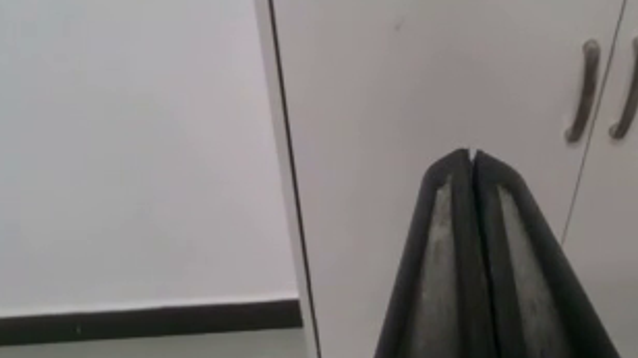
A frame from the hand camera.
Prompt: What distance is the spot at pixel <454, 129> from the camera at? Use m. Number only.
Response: 0.599

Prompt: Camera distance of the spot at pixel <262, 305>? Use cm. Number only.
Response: 126.8

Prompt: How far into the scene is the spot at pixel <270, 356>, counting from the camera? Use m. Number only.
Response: 1.283

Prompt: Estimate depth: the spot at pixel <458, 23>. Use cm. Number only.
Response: 52.7

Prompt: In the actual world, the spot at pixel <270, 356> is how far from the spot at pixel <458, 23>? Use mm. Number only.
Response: 905

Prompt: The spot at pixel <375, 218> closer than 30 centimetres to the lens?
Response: no

